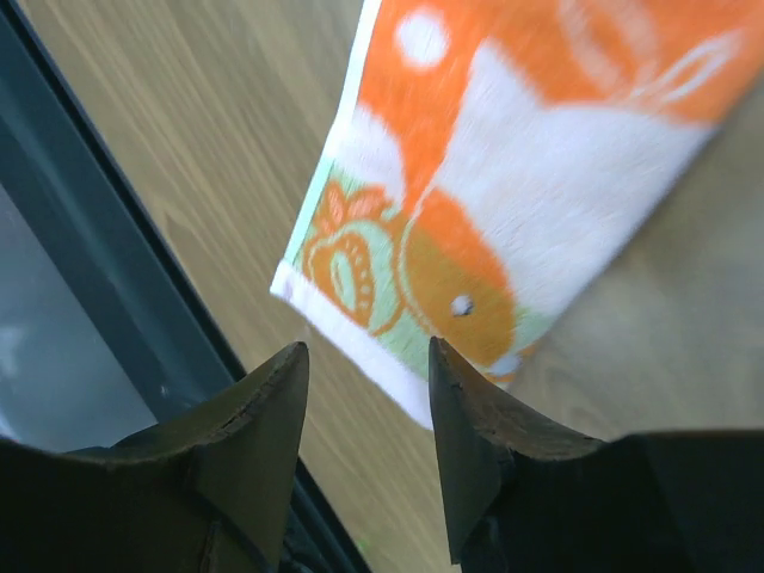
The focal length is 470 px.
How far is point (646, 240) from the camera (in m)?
0.159
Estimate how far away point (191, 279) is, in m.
0.297
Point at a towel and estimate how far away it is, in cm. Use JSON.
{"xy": [510, 134], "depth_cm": 16.6}
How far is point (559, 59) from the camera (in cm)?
14.7
